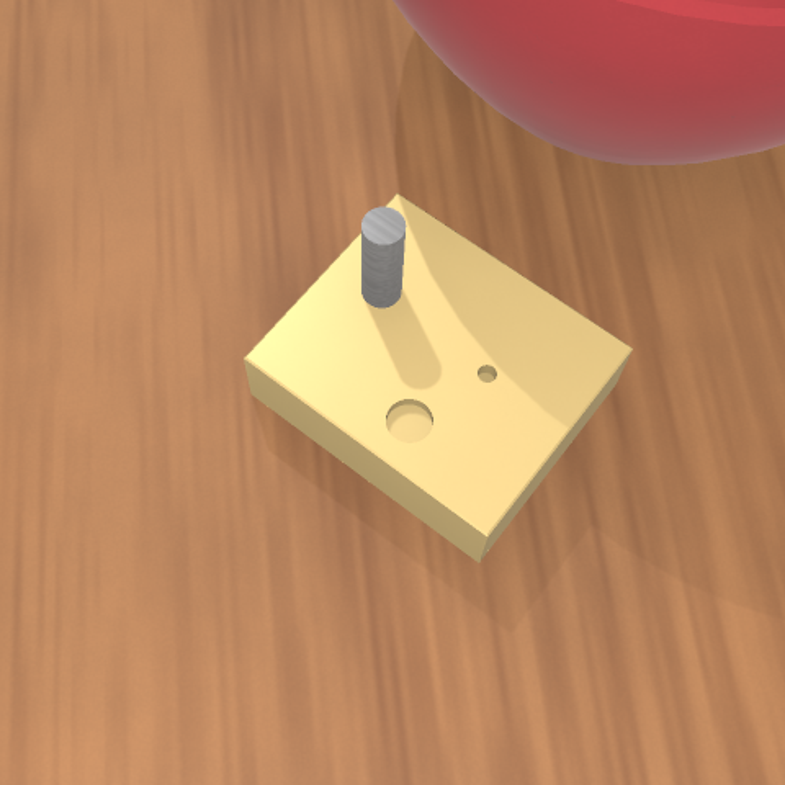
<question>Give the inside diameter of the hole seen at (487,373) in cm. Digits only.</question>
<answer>0.5</answer>
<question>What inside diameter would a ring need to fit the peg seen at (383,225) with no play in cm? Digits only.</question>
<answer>1.0</answer>
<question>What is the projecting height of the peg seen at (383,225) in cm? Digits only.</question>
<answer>2.9</answer>
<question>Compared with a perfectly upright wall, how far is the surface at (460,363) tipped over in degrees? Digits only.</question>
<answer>90</answer>
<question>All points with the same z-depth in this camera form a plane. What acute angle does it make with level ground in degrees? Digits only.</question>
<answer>25</answer>
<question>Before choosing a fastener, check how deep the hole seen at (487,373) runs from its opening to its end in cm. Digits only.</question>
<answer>0.4</answer>
